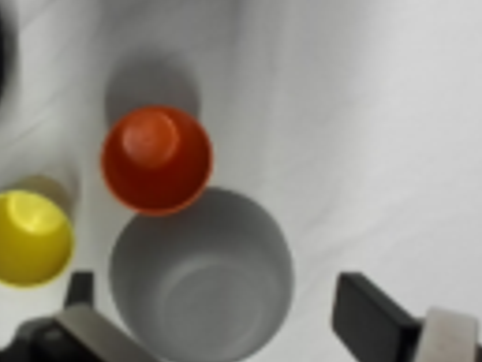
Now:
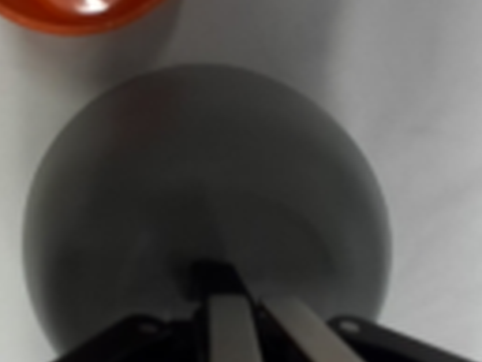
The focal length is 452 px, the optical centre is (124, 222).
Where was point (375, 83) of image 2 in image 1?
[291, 198]
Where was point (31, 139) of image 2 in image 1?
[116, 223]
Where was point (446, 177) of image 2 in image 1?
[329, 243]
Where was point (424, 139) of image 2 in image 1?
[317, 225]
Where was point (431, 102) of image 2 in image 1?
[320, 207]
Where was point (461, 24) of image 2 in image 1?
[334, 171]
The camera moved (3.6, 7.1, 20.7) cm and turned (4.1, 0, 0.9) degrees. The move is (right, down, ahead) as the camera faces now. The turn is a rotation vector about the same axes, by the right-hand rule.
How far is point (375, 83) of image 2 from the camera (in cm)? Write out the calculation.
Match in image 1: (291, 198)
Lens distortion: small
Without the rotation = (291, 198) rotated by (-4.1, 0, -0.9) degrees = (291, 228)
Parallax in y = 228 - 83 = 145 px
Pixels from centre = 228 - 222 = 6 px
Depth = (focal length * move down - pixels from centre * move ahead) / parallax = (452 * 7.1 - 6 * 20.7) / 145 = (3209.2 - 124.2) / 145 = 3085 / 145 = 21.3 cm
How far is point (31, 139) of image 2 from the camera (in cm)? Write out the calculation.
Match in image 1: (116, 223)
Lens distortion: small
Without the rotation = (116, 223) rotated by (-4.1, 0, -0.9) degrees = (116, 256)
Parallax in y = 256 - 139 = 117 px
Pixels from centre = 256 - 222 = 34 px
Depth = (focal length * move down - pixels from centre * move ahead) / parallax = (452 * 7.1 - 34 * 20.7) / 117 = (3209.2 - 703.8) / 117 = 2505.4 / 117 = 21.4 cm
